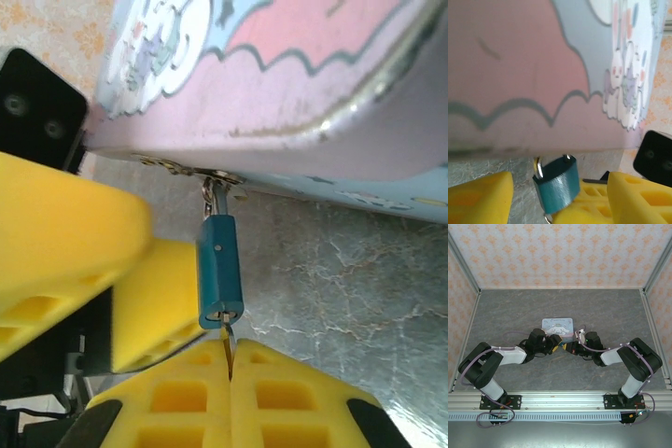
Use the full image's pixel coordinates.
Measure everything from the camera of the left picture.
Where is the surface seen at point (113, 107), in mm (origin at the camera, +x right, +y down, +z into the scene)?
(-41, -43, 136)

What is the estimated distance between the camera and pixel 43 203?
7.7 centimetres

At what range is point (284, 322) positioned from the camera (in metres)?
0.159

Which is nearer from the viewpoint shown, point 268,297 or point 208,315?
point 208,315

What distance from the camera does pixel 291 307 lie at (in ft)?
0.513

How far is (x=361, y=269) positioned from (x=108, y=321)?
9.8 centimetres

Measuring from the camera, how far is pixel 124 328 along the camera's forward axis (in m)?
0.140

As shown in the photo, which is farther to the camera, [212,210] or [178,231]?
[178,231]

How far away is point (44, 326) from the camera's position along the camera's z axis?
86 millimetres

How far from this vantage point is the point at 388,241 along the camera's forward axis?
120 millimetres

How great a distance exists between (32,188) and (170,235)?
20.7cm

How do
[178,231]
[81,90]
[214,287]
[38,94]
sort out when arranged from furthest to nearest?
1. [81,90]
2. [178,231]
3. [38,94]
4. [214,287]

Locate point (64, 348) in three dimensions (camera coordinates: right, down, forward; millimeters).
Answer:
(-63, 49, 145)

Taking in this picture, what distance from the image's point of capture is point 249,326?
0.181m

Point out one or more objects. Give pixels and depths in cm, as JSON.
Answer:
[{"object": "key", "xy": [227, 338], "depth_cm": 9.0}, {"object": "small teal padlock", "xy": [220, 270], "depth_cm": 9.2}, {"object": "pastel cartoon tin", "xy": [323, 84], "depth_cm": 4.8}]

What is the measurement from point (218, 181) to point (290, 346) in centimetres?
8.5

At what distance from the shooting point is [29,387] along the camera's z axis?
0.432ft

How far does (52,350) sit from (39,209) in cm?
8.7
